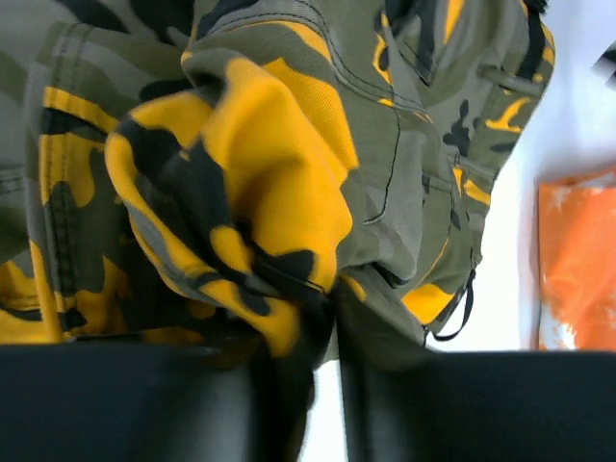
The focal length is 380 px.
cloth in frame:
Yep
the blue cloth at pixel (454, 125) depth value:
Not visible
